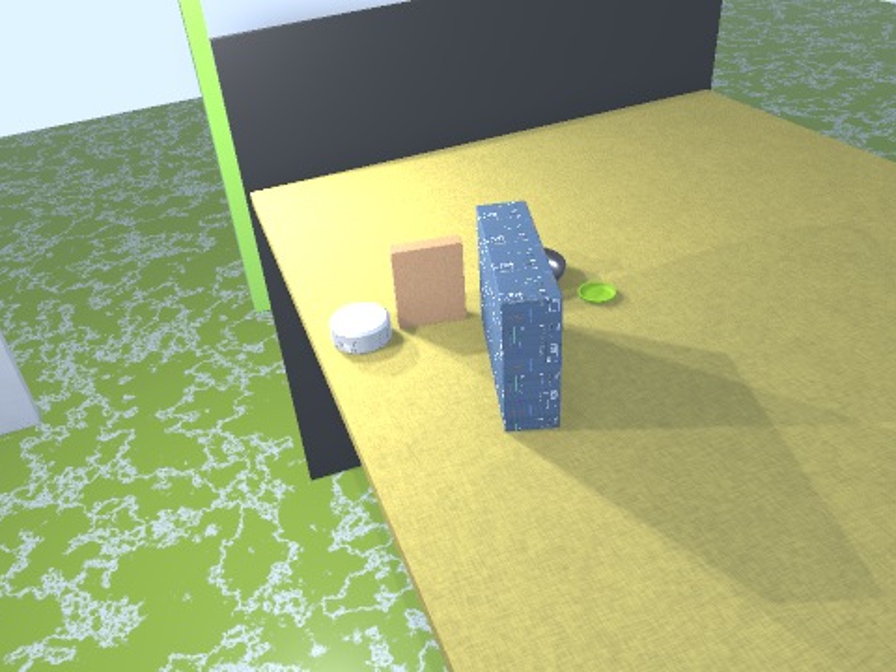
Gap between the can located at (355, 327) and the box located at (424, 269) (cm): 1.2
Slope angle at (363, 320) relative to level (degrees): 0
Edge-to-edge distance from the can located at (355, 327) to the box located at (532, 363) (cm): 12.7
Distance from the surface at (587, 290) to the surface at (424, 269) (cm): 25.2
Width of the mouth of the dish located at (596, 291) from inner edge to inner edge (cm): 4.7
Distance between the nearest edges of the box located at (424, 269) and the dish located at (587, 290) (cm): 16.3
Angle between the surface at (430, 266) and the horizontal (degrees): 90
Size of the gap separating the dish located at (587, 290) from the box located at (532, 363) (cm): 8.4
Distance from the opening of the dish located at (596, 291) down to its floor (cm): 0.6
